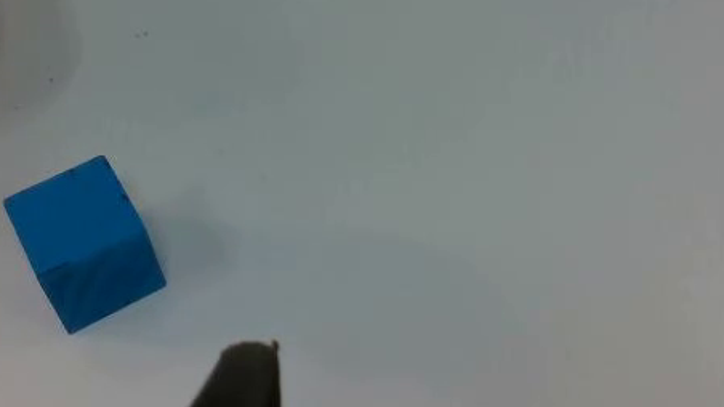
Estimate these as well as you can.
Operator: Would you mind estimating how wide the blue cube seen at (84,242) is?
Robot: Looks like 4.8cm.
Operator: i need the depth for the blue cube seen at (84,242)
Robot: Somewhere near 41.6cm.
